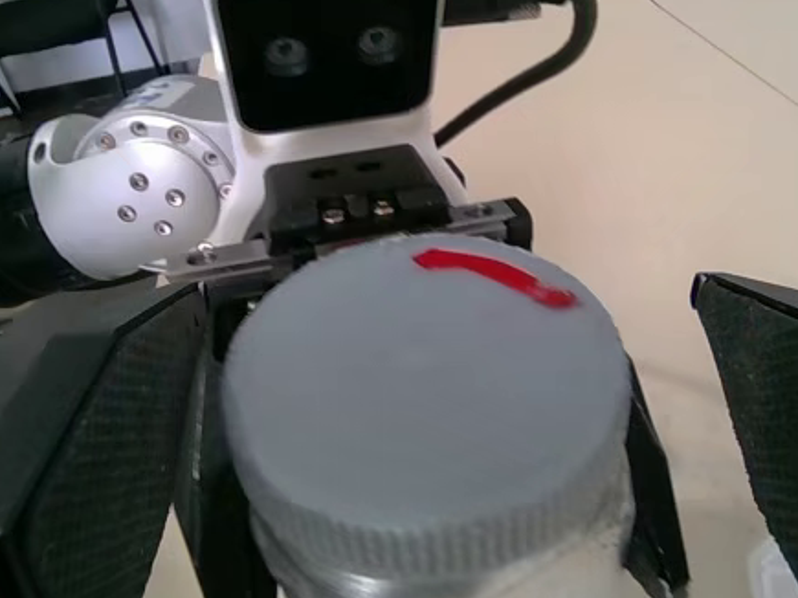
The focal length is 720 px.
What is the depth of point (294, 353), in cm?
8.4
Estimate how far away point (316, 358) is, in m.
0.08
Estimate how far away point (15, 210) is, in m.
0.24
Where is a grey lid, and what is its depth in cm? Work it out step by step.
Location: (428, 420)
Edges: (227, 413), (628, 397)
Size in pixels = sqrt((628 - 227)**2 + (413 - 397)**2) = 401 px
Real size ~ 4.4 cm
Depth = focal length * real size / size in pixels = 720 * 4.4 / 401 = 7.9 cm
